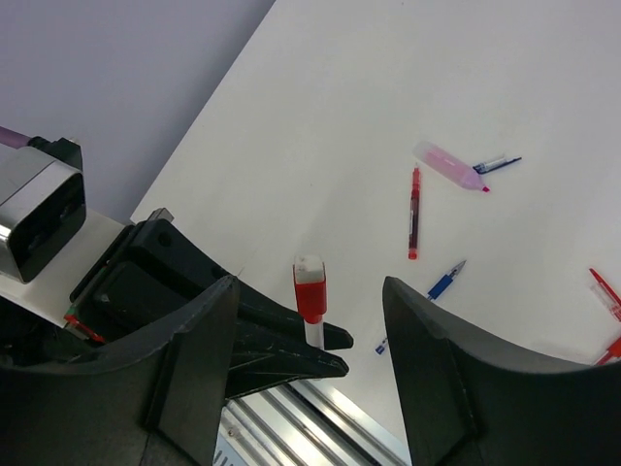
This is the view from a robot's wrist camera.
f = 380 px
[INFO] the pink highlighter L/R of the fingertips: right
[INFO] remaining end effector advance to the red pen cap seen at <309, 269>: 0.3 inches
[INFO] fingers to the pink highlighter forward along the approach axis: 11.7 inches
